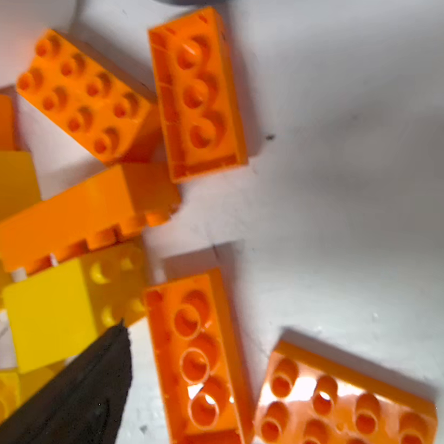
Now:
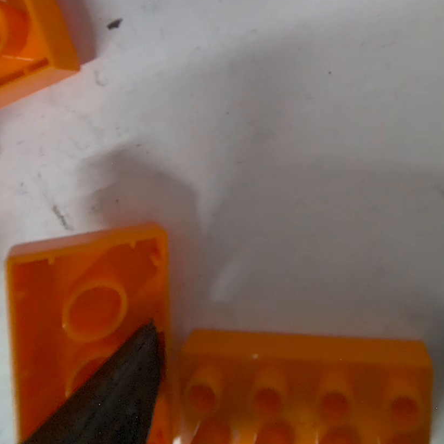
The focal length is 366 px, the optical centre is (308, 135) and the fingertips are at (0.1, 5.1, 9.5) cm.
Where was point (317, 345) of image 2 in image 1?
[360, 378]
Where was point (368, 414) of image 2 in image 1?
[386, 438]
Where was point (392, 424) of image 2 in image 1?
out of view
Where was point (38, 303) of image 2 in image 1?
[190, 303]
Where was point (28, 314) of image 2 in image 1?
[182, 309]
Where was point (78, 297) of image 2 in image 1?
[213, 304]
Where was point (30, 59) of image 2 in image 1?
[222, 153]
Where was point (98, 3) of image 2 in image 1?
[263, 123]
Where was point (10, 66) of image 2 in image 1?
[209, 156]
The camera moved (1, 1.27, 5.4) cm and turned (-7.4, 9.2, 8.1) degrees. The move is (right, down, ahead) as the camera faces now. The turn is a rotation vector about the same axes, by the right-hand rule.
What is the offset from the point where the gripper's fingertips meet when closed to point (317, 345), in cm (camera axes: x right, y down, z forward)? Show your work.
Same point in image 1: (360, 378)
Lens distortion: small, but non-square pixels can throw off triangulation
Estimated depth ~ 9.7 cm
Right of the camera ~ 0.2 cm
Down from the camera ~ 5.2 cm
Offset = (right, down, depth) - fingertips = (0.2, 5.2, 9.7) - (0.1, 5.1, 9.5) = (0.1, 0.1, 0.2) cm
Is that point where the fingertips would close? yes
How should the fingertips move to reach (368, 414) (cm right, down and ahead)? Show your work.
Same point in image 1: (386, 438)
Lens distortion: small, but non-square pixels can throw off triangulation
Estimated depth ~ 9.1 cm
Right of the camera ~ 1.5 cm
Down from the camera ~ 6.5 cm
Offset = (right, down, depth) - fingertips = (1.5, 6.5, 9.1) - (0.1, 5.1, 9.5) = (1.4, 1.4, -0.4) cm
Is that point where the fingertips would close? maybe
